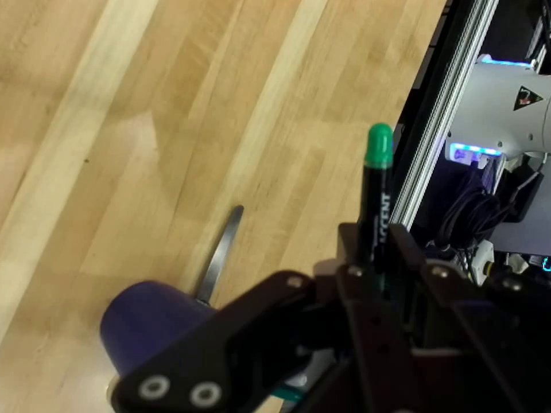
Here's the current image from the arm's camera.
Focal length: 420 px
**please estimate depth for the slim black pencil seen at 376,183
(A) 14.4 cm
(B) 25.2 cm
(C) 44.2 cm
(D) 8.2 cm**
A

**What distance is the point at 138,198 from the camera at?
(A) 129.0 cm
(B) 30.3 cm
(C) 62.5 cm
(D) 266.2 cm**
B

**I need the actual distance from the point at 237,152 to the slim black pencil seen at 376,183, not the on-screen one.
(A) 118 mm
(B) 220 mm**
B

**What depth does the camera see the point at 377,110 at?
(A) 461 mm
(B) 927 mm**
A

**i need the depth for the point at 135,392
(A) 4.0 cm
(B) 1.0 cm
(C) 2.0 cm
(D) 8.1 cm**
D

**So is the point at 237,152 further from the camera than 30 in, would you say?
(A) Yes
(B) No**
B

